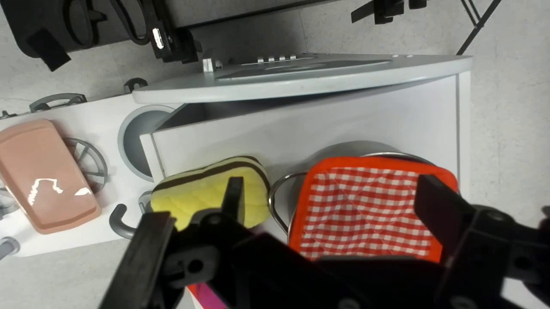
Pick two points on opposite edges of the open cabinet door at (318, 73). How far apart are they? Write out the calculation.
Physical span ≈ 24.1 cm
Edges: (135, 90), (471, 59)
Apparent span = √((471 − 135)² + (90 − 59)²) = 337 px
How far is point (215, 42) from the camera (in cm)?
103.2
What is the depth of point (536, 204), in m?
1.21
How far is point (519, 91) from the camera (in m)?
1.08
